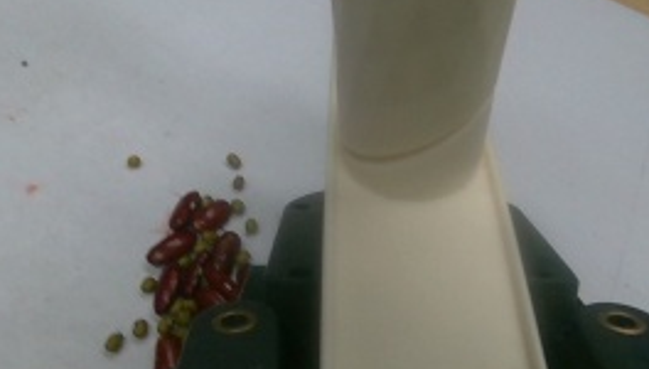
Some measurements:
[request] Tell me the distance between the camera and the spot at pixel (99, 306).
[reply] ~14.9 cm
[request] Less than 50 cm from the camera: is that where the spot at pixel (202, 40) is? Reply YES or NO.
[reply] YES
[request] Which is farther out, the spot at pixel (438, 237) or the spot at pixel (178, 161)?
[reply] The spot at pixel (178, 161)
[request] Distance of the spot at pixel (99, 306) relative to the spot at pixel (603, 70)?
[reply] ~26.3 cm
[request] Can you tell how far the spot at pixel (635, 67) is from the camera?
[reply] ~28.6 cm
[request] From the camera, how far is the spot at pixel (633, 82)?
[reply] ~27.6 cm
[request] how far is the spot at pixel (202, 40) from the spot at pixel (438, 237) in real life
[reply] ~18.1 cm
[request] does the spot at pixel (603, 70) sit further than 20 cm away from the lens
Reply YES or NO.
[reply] YES
